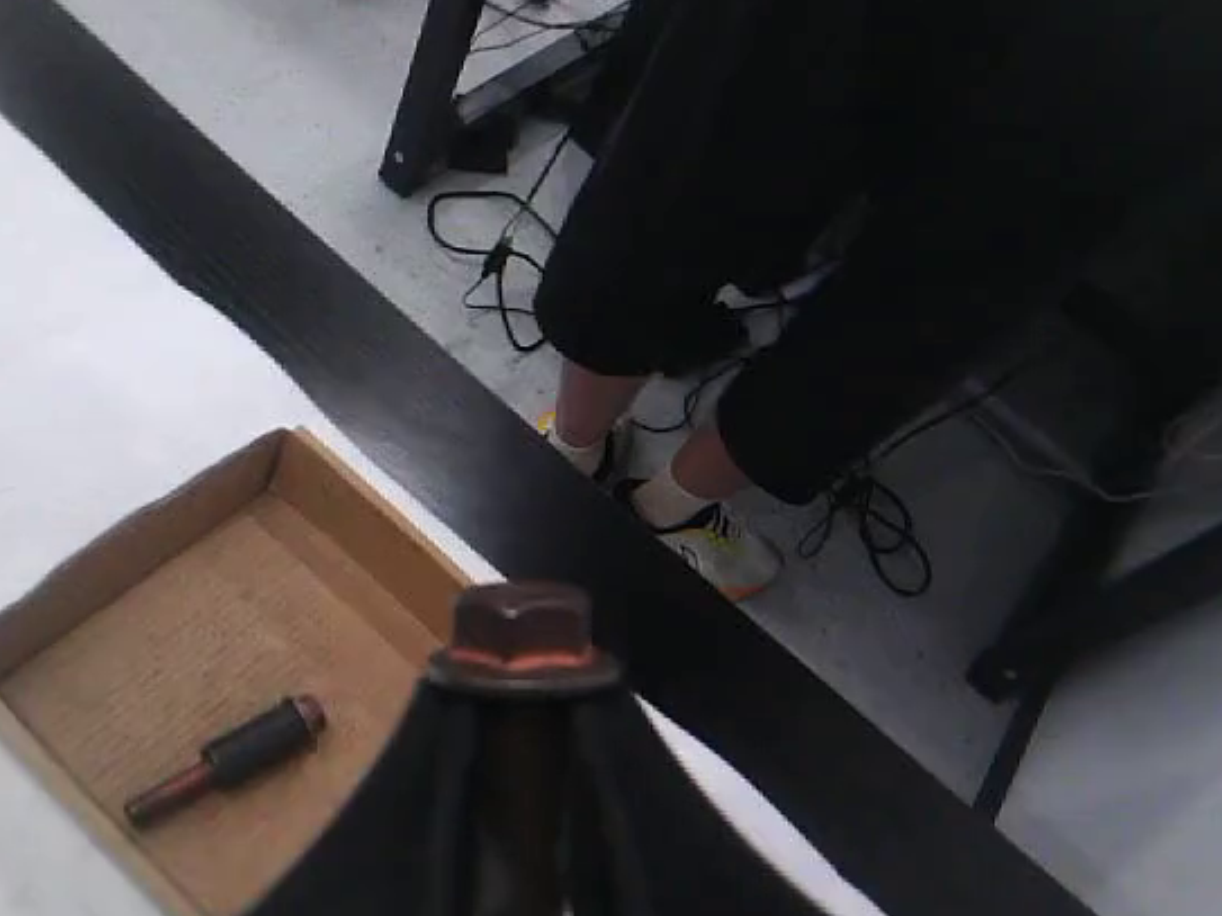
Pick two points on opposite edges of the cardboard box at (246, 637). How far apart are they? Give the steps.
Actual size ~ 15.2 cm
Edge pixels: (70, 808), (385, 504)
Size in pixels = sqrt((385 - 70)**2 + (808 - 504)**2) = 438 px
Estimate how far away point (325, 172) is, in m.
1.576
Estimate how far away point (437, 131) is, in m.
1.546
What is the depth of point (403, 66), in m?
1.749
